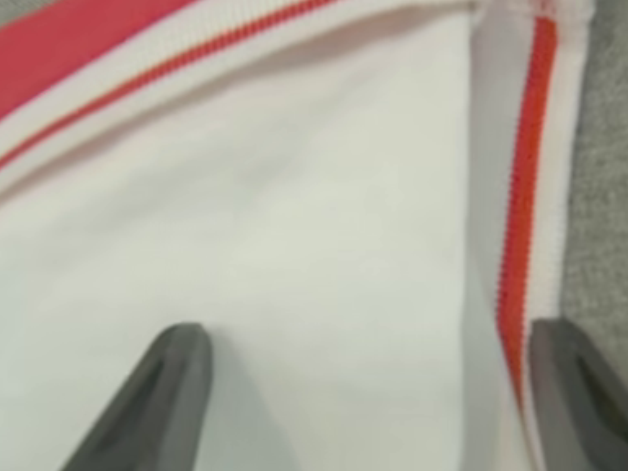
How far away from the viewer does the garment located at x=110, y=268 sit? 118 mm, roughly.
In this image, is the point at x=193, y=248 over 200 mm away from the camera? No.
Can you see whether the point at x=190, y=132 or the point at x=597, y=409 is farther from the camera? It would be the point at x=190, y=132.
Depth reading at the point at x=385, y=38? Looks like 107 mm.
Straight-line distance, the point at x=193, y=248 to the garment located at x=110, y=268? roughly 14 mm
The point at x=385, y=38 and the point at x=597, y=409: distance? Approximately 54 mm.
If I'm looking through this camera, how far away is the point at x=211, y=108? 114 mm from the camera.
From the camera, how far is the point at x=255, y=416? 105 mm from the camera.
